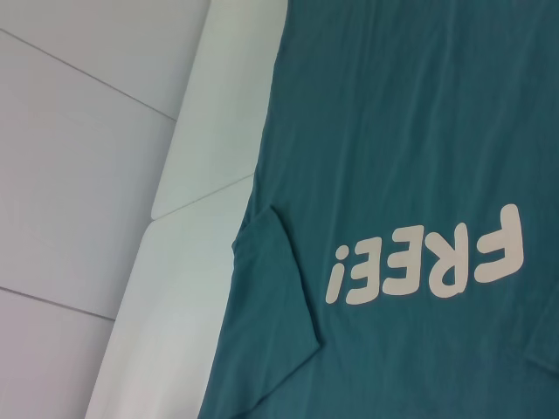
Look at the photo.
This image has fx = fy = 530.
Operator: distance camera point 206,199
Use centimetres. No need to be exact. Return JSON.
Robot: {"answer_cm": 74}
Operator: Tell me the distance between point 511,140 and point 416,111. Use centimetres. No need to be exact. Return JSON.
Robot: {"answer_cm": 10}
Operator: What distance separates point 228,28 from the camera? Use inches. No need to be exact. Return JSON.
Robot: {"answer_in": 37}
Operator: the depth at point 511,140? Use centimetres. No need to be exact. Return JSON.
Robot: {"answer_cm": 36}
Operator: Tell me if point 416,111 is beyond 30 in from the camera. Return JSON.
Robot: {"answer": false}
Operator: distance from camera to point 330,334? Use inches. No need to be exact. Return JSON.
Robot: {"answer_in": 17}
